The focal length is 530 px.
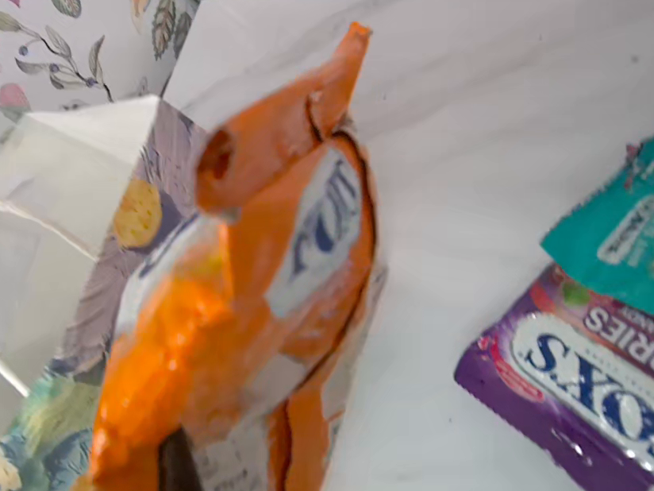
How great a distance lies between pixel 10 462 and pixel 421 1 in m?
0.471

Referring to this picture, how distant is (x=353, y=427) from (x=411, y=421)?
0.041 m

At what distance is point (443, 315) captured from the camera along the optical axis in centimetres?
41.8

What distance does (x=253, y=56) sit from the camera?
2.026ft

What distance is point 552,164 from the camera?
411 mm

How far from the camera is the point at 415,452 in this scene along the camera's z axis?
40.1 centimetres

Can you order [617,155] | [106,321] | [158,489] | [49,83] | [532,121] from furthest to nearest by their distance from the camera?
[49,83], [532,121], [617,155], [106,321], [158,489]

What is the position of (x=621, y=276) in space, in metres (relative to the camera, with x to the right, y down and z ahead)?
(0.132, 0.009, 0.325)

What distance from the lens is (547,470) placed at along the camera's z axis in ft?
1.198

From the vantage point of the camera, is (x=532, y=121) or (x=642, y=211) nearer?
(x=642, y=211)

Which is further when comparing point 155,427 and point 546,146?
point 546,146

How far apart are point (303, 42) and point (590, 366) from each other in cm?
38.0

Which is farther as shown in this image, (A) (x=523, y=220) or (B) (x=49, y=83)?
(B) (x=49, y=83)

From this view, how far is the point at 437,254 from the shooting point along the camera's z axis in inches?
17.00

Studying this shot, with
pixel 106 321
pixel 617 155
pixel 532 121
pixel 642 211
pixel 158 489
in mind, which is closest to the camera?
pixel 158 489

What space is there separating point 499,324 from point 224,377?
30.0cm

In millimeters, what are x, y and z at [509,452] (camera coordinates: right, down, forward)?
(91, 105, 375)

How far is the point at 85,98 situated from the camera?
66.7 cm

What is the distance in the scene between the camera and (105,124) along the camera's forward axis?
237 millimetres

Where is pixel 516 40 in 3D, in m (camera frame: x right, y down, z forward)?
(0.134, -0.148, 0.451)

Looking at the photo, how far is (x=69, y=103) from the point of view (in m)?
0.649

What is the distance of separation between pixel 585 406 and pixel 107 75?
62.1 centimetres

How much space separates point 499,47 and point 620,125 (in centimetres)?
10.3
